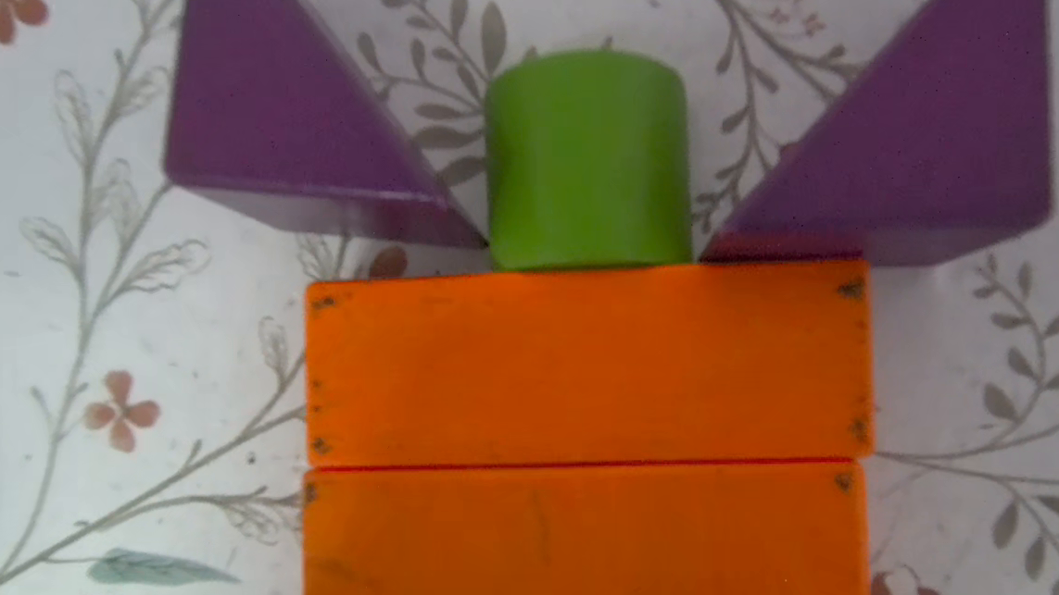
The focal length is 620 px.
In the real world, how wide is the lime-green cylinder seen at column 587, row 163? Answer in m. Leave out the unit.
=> 0.03
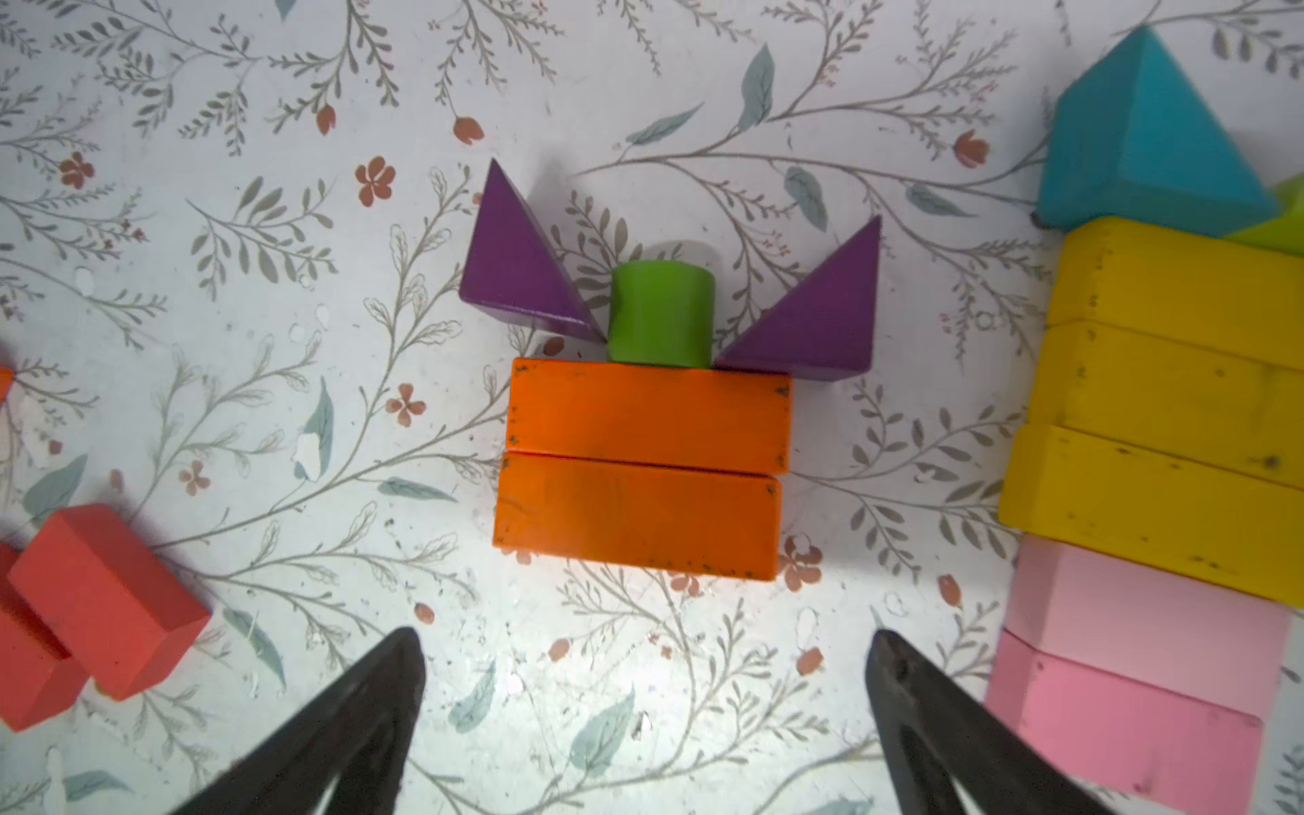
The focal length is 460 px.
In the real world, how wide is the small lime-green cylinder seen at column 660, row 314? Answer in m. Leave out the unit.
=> 0.03
